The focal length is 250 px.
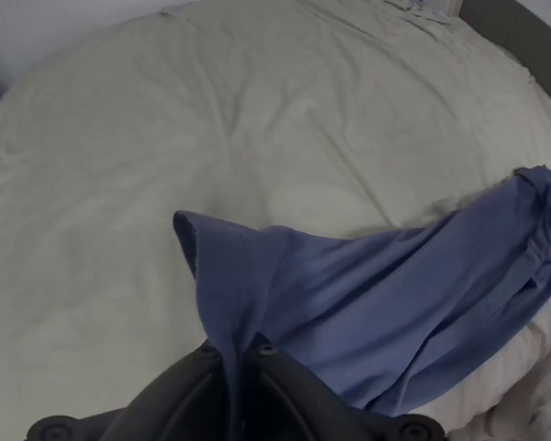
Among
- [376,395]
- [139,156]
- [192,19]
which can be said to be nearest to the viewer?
[376,395]

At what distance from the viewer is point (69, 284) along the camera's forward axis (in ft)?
0.656

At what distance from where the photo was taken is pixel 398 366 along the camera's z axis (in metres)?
0.178

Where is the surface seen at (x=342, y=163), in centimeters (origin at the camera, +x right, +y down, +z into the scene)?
(7.6, -6.4, 27.1)

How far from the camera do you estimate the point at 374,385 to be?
16.9cm

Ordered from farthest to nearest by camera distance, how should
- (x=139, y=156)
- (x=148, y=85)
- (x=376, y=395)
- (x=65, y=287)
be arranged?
(x=148, y=85) > (x=139, y=156) > (x=65, y=287) > (x=376, y=395)

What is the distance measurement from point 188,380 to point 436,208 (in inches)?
11.62

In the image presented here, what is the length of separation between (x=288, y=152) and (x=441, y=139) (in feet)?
0.781

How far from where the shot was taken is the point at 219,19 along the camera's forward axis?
476mm

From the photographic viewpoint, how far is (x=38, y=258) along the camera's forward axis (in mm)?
208

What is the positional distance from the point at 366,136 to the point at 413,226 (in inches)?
4.86

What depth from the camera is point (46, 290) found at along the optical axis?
19.4 centimetres

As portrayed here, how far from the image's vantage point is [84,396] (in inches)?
6.04

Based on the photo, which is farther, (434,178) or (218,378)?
(434,178)

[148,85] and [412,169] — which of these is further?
[148,85]

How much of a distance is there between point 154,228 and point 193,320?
0.101 meters

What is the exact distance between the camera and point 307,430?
0.050m

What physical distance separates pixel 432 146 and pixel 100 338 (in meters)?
0.461

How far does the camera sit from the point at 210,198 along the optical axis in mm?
245

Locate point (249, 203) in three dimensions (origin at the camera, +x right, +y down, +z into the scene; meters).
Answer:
(-0.026, -0.017, 0.245)

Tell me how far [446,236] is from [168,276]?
0.940 ft

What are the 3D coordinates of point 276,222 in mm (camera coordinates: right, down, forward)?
(1, 2, 237)

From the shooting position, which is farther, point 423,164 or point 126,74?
point 126,74
